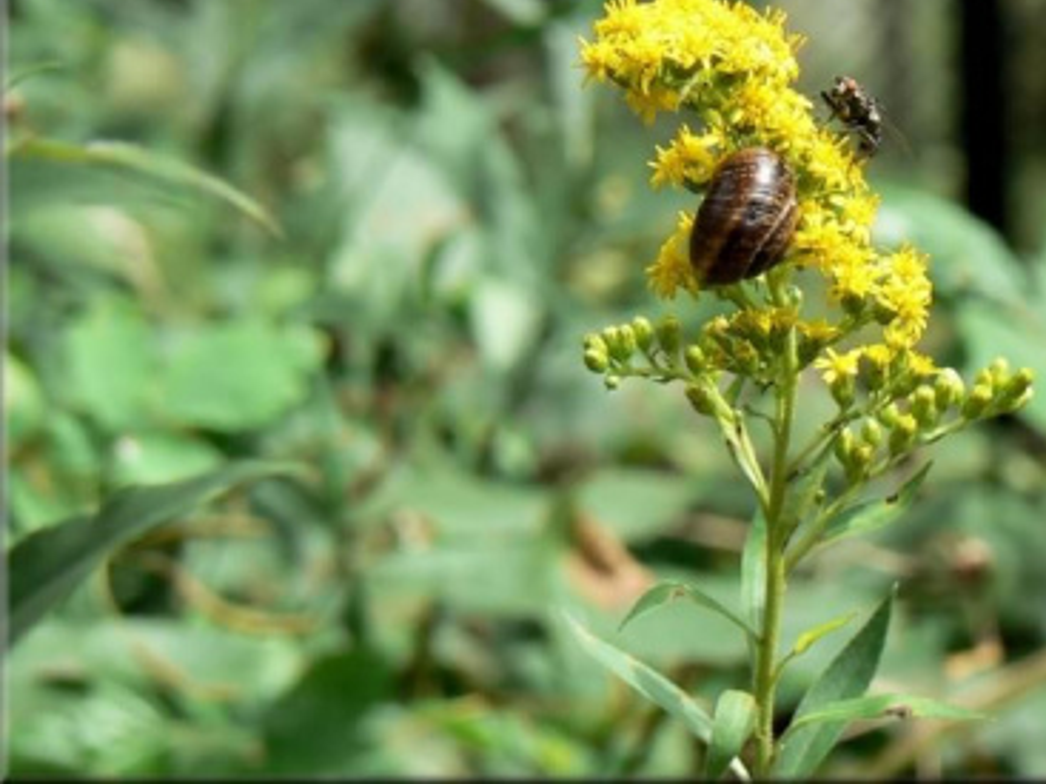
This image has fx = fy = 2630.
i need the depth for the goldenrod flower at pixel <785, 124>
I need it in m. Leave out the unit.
0.340
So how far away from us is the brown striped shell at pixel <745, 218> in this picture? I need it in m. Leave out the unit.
0.323
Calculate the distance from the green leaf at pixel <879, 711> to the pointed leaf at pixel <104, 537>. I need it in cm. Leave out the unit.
13.4
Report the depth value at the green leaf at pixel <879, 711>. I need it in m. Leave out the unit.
0.325
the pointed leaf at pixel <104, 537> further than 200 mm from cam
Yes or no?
yes
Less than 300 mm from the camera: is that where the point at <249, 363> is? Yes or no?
no
